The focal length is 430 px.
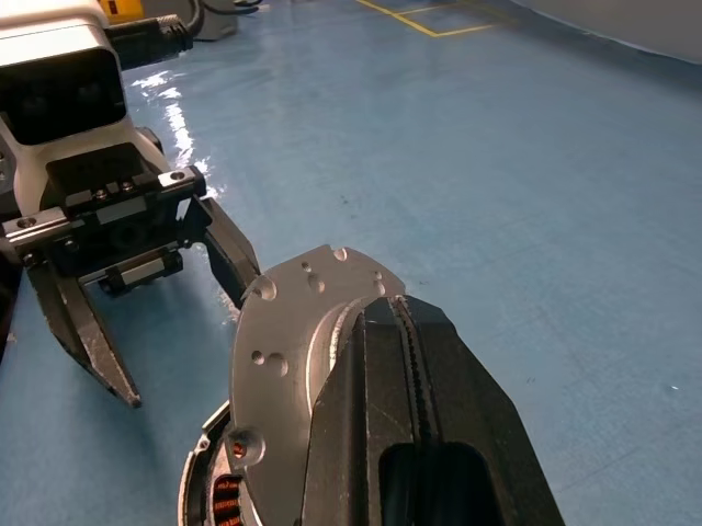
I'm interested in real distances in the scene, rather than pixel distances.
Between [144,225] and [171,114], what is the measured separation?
1.171ft

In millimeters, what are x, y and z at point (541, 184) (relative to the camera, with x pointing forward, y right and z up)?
(334, 153, 62)

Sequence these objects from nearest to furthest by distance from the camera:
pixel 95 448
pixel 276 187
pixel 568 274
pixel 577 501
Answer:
pixel 577 501 → pixel 95 448 → pixel 568 274 → pixel 276 187

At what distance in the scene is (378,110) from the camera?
1.531ft

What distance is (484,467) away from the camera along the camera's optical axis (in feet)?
0.188

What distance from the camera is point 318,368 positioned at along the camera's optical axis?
0.098m

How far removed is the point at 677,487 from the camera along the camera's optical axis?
0.542ft

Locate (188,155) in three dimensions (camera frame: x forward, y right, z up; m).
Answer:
(0.414, -0.151, 0.105)

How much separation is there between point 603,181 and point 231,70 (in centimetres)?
49.9

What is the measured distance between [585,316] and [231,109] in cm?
42.4

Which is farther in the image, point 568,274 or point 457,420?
point 568,274

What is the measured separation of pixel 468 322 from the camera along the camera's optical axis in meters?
0.233

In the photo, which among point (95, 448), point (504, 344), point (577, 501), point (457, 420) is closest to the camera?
point (457, 420)

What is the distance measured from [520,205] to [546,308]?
0.103 m

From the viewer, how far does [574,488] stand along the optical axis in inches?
6.60

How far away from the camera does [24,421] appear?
0.205 m

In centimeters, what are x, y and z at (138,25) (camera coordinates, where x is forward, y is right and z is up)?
(16.2, -7.9, 9.1)

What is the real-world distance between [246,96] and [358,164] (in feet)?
0.749

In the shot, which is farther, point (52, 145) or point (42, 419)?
point (42, 419)

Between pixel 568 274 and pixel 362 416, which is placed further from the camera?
pixel 568 274

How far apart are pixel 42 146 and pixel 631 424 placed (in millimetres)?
267

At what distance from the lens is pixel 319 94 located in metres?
0.513

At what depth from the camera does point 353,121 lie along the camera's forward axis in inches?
17.61
